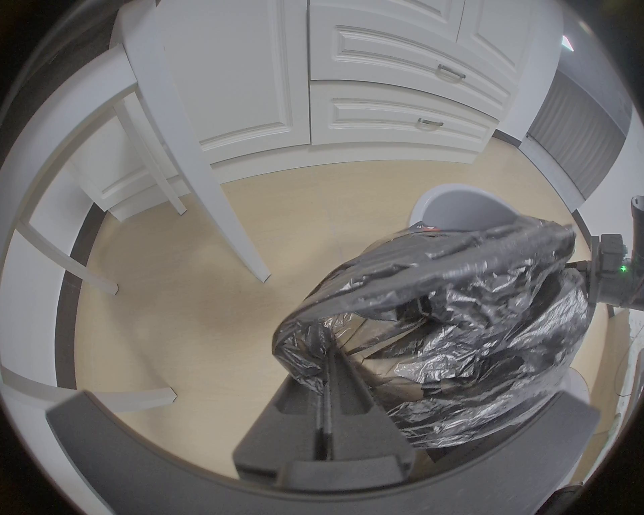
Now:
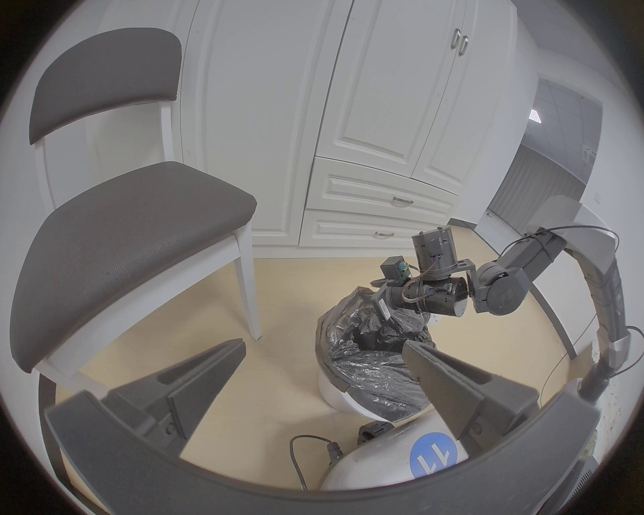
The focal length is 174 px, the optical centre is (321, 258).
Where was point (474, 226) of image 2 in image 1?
[518, 144]
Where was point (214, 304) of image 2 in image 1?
[206, 243]
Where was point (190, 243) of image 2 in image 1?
out of view
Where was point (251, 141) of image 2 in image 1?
out of view
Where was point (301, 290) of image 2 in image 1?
[324, 203]
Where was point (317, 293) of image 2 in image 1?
[347, 205]
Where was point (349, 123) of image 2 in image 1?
out of view
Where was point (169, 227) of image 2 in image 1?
out of view
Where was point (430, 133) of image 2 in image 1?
out of view
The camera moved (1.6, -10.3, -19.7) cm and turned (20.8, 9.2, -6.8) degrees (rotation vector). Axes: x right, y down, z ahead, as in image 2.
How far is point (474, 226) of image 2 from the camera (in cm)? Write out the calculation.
In image 1: (518, 144)
Lens distortion: too large to triangulate
Depth ~ 190.9 cm
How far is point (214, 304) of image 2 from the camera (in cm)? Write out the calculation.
In image 1: (206, 243)
Lens distortion: too large to triangulate
Depth ~ 53.3 cm
